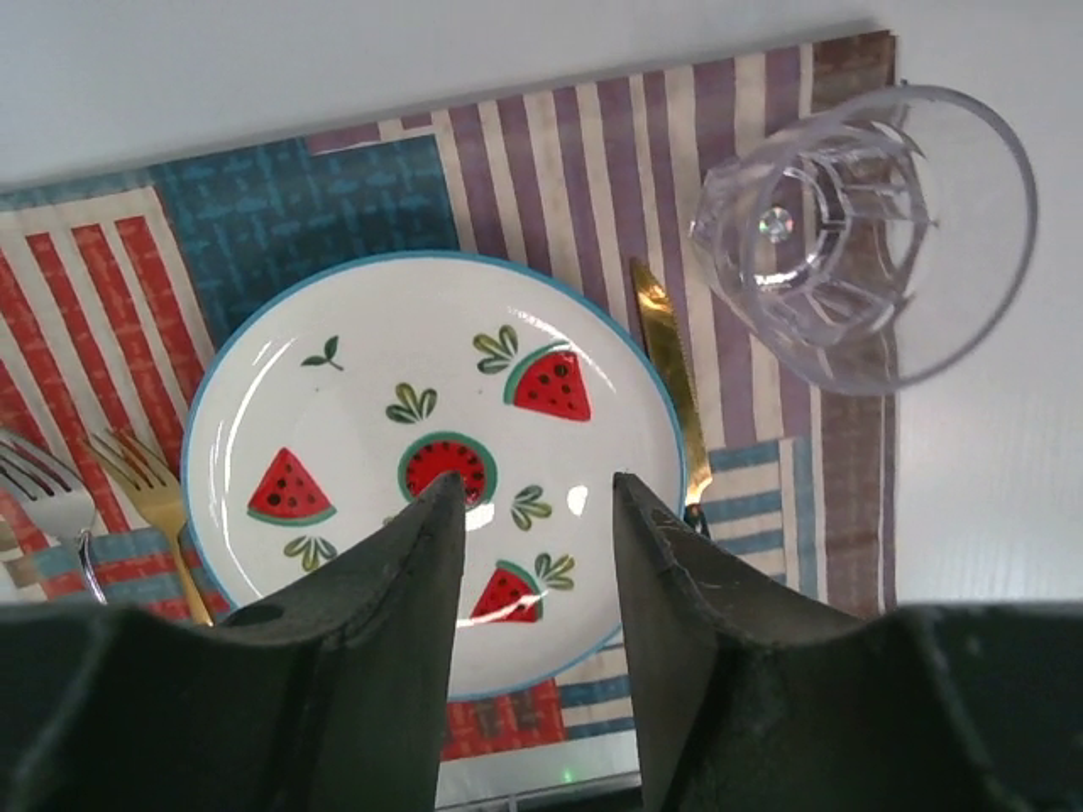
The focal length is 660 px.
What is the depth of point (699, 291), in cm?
27.1
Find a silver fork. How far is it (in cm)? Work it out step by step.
Pixel: (58, 503)
Edges: (39, 526), (86, 487)
Span in the image = √((86 − 39)² + (526 − 487)²) = 61 px
Real span ≈ 2.7 cm
Distance = focal length × real span / span in the image = 660 × 2.7 / 61 = 29.2 cm
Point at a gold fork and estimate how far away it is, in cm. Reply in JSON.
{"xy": [141, 472], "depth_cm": 27.5}
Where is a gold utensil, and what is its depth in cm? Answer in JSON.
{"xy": [655, 308], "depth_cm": 27.1}
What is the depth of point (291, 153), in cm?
24.0
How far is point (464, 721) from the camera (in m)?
0.333
